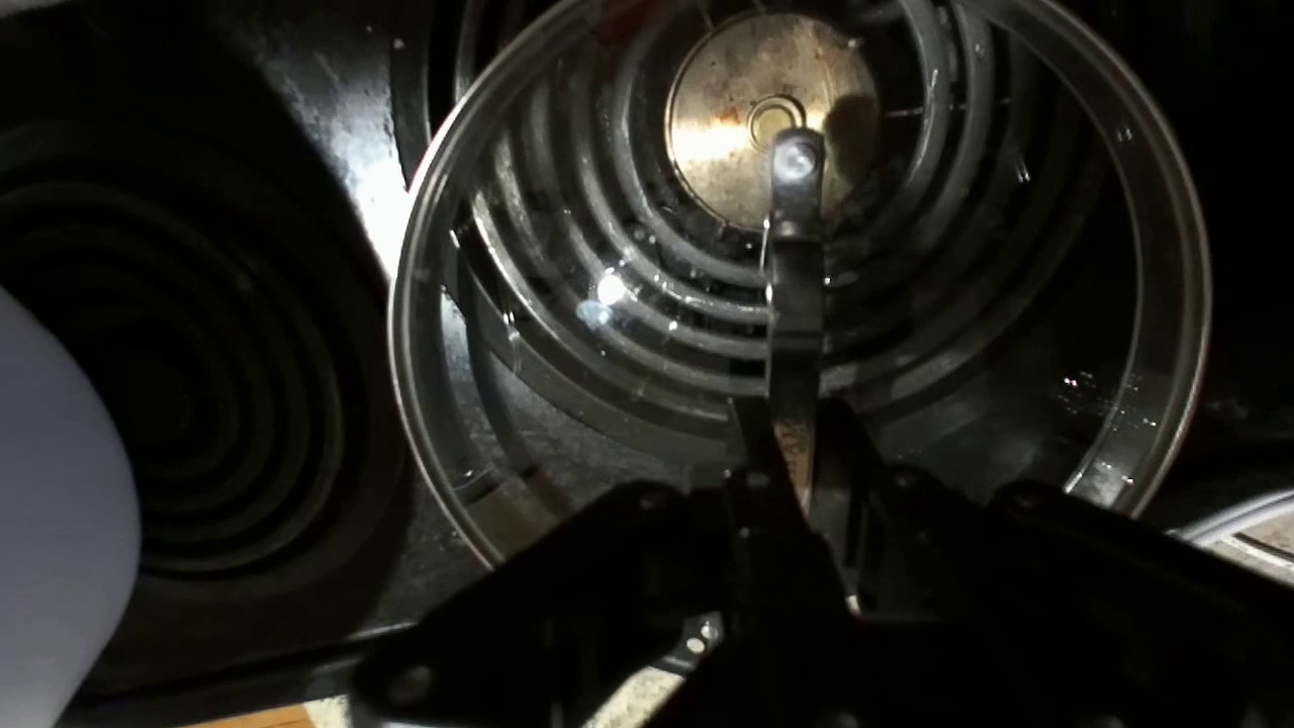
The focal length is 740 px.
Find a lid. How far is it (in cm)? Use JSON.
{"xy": [1017, 261], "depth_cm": 22.4}
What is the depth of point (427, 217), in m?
0.201
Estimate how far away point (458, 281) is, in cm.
22.5
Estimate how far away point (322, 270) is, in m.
0.245
